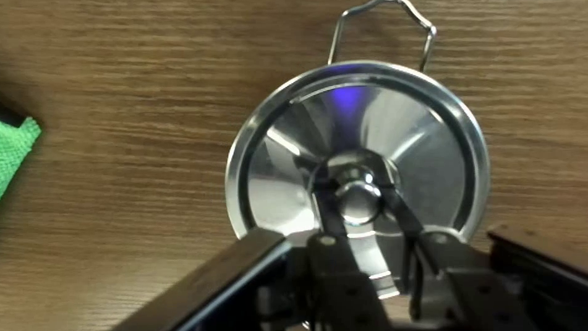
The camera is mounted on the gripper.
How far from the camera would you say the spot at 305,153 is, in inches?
Its depth is about 6.7 in.

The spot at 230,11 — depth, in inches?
The camera is 7.7 in from the spot at 230,11.

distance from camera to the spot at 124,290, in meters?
I'd say 0.241 m.

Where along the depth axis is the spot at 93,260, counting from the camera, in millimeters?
That's 234 mm.

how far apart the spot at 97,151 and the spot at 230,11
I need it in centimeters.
My estimate is 9.2 cm.

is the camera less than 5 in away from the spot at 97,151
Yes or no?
no

